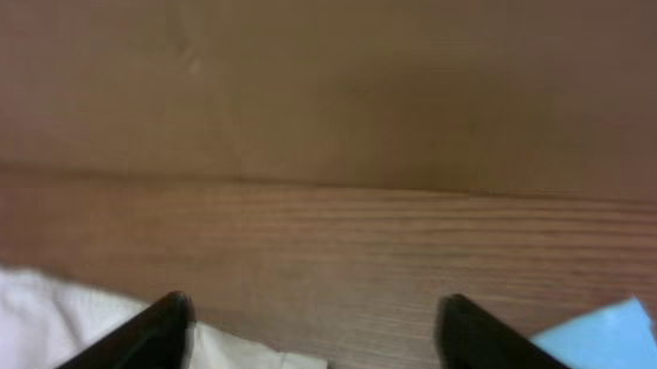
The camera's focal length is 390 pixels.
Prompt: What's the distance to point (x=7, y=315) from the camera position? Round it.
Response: 29 centimetres.

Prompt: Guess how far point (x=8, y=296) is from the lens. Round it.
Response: 30 centimetres.

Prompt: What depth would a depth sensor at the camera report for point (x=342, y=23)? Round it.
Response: 19 centimetres.

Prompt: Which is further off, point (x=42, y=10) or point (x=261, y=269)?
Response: Point (x=261, y=269).

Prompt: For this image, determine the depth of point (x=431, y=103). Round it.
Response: 23 centimetres.

